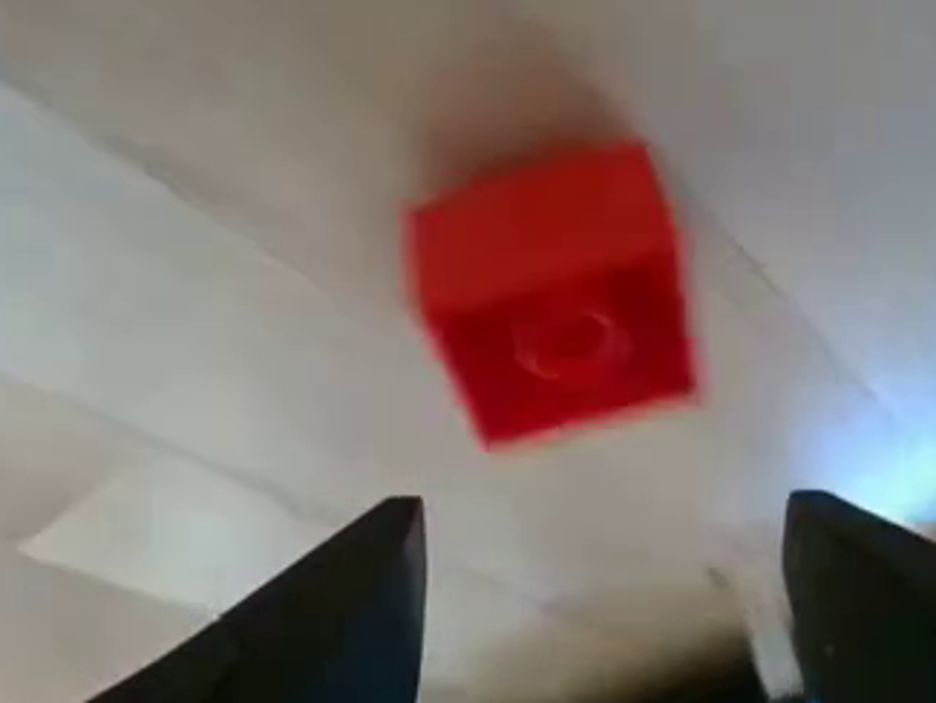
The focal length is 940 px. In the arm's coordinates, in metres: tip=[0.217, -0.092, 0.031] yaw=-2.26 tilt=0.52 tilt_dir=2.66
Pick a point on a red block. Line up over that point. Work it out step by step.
Red block: at (548, 280)
Going straight down, the gripper lands at: (564, 383)
Offset right in the image ≈ -0.003 m
Offset up in the image ≈ 0.019 m
Image right, in the arm's axes = (cos(yaw), sin(yaw)) = (cos(-2.26), sin(-2.26)) = (-0.636, -0.772)
Image up, in the arm's axes = (-sin(yaw), cos(yaw)) = (0.772, -0.636)
Move = offset right * image right + offset up * image up = -0.003 * (-0.636, -0.772) + 0.019 * (0.772, -0.636) = (0.017, -0.010) m
New position = tip + move = (0.217, -0.092) + (0.017, -0.010) = (0.234, -0.102) m
Distance to move = sqrt(0.017^2 + (-0.010)^2) = 0.01972 m
Lined up to begin with (within 0.02 m)? 0.01972 < 0.02, so yes
